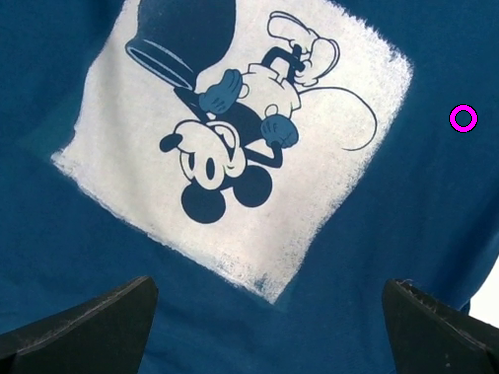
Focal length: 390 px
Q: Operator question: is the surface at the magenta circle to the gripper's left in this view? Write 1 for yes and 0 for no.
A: 0
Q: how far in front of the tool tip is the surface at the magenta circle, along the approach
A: 13.1 cm
